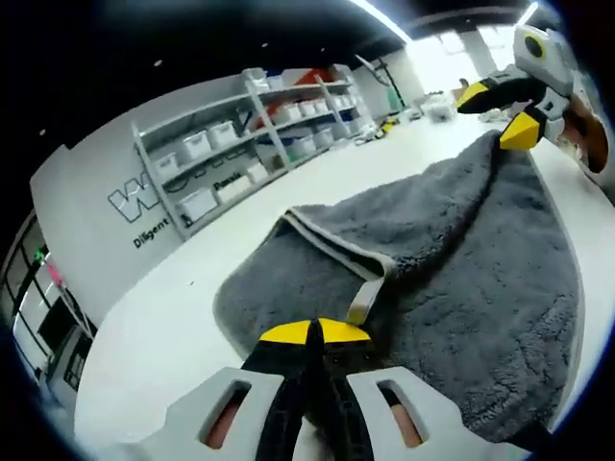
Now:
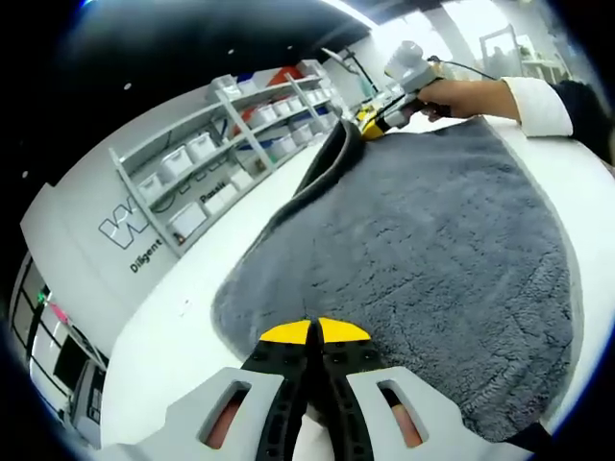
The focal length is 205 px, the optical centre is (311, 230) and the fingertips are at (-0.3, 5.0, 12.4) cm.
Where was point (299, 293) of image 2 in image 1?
[307, 293]
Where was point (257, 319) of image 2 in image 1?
[263, 314]
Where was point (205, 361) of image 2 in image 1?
[201, 349]
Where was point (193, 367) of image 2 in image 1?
[188, 353]
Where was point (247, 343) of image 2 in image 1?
[249, 337]
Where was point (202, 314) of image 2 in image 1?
[204, 300]
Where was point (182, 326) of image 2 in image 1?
[181, 308]
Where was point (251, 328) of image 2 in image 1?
[255, 323]
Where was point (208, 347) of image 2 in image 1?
[206, 335]
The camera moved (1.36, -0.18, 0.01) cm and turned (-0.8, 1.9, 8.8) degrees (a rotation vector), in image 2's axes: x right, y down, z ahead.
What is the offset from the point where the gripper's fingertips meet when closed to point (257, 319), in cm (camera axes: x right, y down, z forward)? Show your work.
Match in image 1: (263, 314)
Lens distortion: too large to triangulate
Estimated depth ≈ 15.3 cm
Right of the camera ≈ -4.4 cm
Down from the camera ≈ 7.3 cm
Offset = (right, down, depth) − fingertips = (-4.4, 7.3, 15.3) − (-0.3, 5.0, 12.4) = (-4.1, 2.3, 2.9) cm
Between the fingers? no
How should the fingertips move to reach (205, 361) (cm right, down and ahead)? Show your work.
Match in image 1: (201, 349)
Lens distortion: too large to triangulate
Estimated depth ≈ 16.1 cm
Right of the camera ≈ -11.1 cm
Down from the camera ≈ 13.8 cm
Offset = (right, down, depth) − fingertips = (-11.1, 13.8, 16.1) − (-0.3, 5.0, 12.4) = (-10.8, 8.8, 3.7) cm
Between the fingers? no
